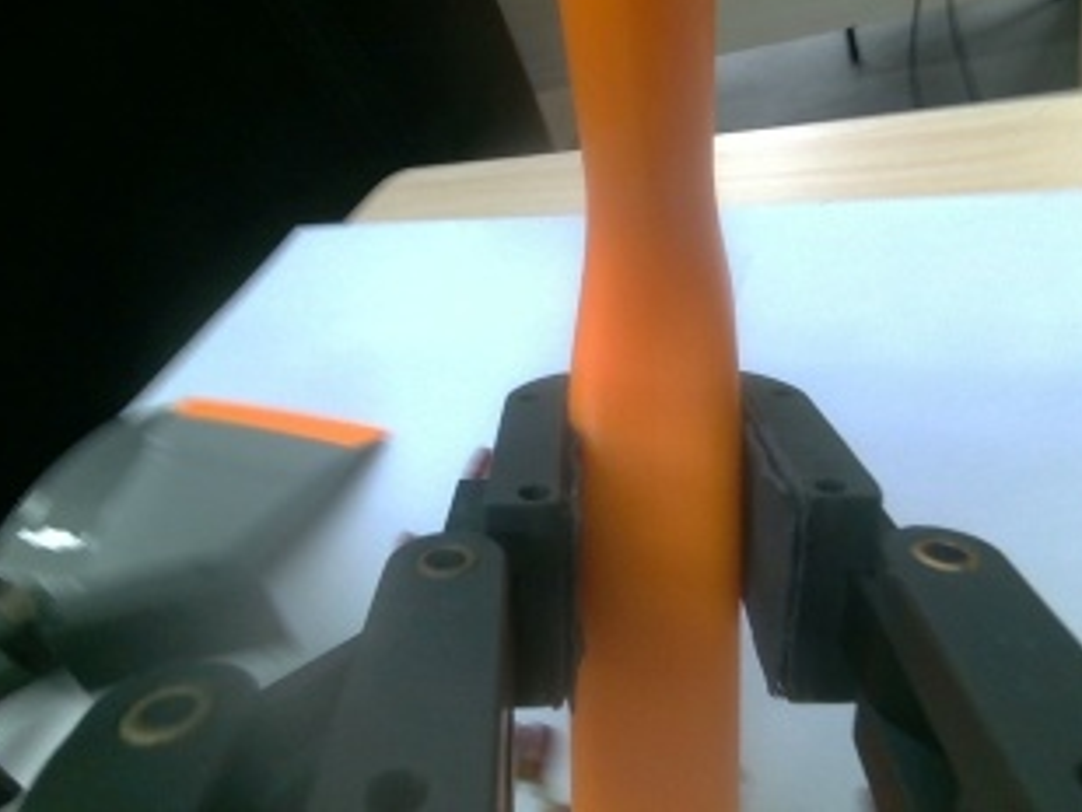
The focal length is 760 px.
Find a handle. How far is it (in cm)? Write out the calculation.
Pixel: (653, 372)
Opposite edges: (568, 393), (736, 390)
Apparent size = √((736 - 568)² + (393 - 390)²) = 168 px
Real size ≈ 2.0 cm
Depth = focal length × real size / apparent size = 760 × 2.0 / 168 = 9.0 cm
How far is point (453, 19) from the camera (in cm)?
125.6
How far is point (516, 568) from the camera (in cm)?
7.6
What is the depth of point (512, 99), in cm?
133.3
